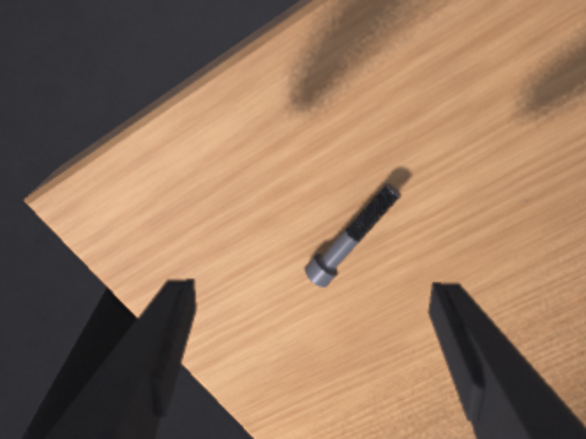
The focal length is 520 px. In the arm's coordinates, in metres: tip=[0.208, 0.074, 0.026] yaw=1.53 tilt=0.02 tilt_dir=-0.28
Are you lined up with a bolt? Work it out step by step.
Bolt: pixel (350, 237)
Where the gripper would land: (309, 199)
Gap right in the image ≈ 0.012 m
Gap up in the image ≈ -0.009 m
Image right, in the arm's axes = (cos(yaw), sin(yaw)) = (cos(1.53), sin(1.53)) = (0.041, 0.999)
Image up, in the arm's axes = (-sin(yaw), cos(yaw)) = (-0.999, 0.041)
Move = gap right × image right + gap up × image up = 0.012 × (0.041, 0.999) + (-0.009) × (-0.999, 0.041) = (0.009, 0.012) m
Goal = tip + move = (0.208, 0.074) + (0.009, 0.012) = (0.217, 0.086) m
Length of the move = √(0.009² + 0.012²) = 0.015 m
Lined up (within 0.02 m)? 0.015 < 0.02, so yes
